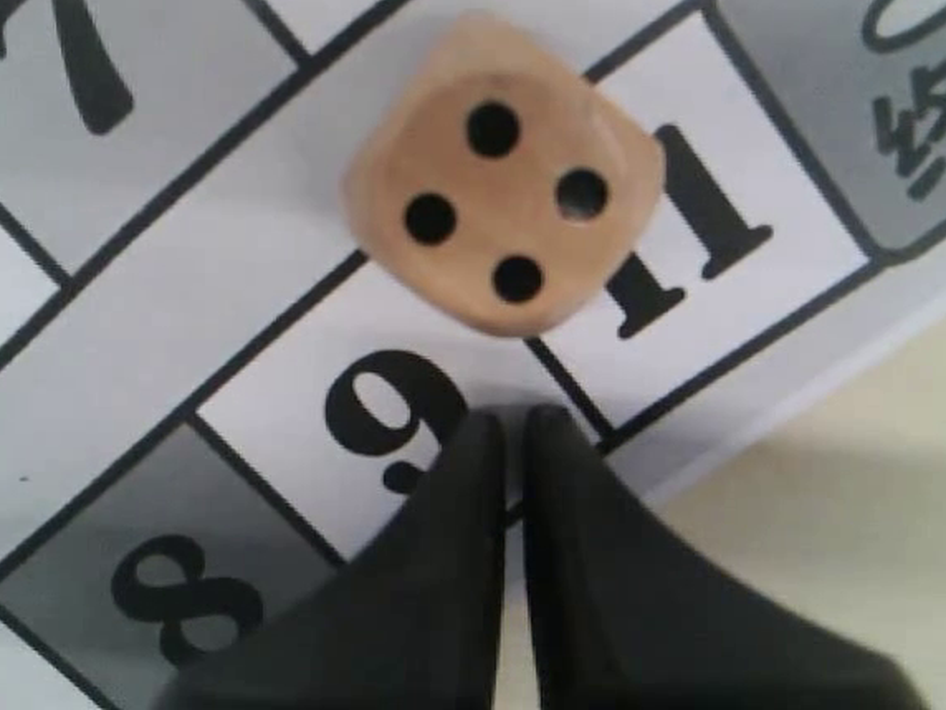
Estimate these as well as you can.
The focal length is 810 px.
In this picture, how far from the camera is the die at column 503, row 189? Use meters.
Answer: 0.085 m
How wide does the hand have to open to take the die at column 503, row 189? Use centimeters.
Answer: 2.9 cm
